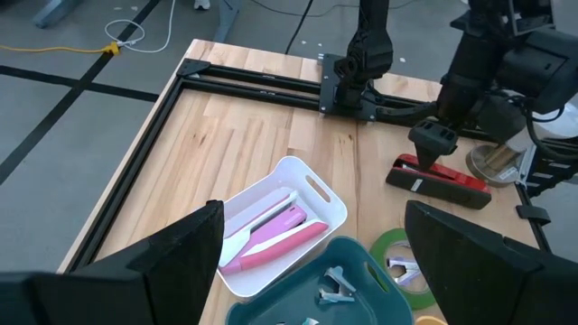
Q1. Seen from the camera, which is farther off, the point at 162,307 or the point at 295,221?
(A) the point at 162,307 (B) the point at 295,221
A1. (B)

Q2. Tell me the distance between the camera and the point at 294,131.
(A) 1.299m (B) 0.613m
A2. (B)

Q3. What's the camera's distance to the point at 155,254?
(A) 0.065m (B) 0.126m
A3. (A)

Q4. Estimate the distance between the camera and the point at 125,40.
(A) 3.974m (B) 2.095m
A4. (B)

Q5. Given the point at 159,30 and the point at 401,273, return the one farther from the camera.
(A) the point at 401,273 (B) the point at 159,30
A5. (B)

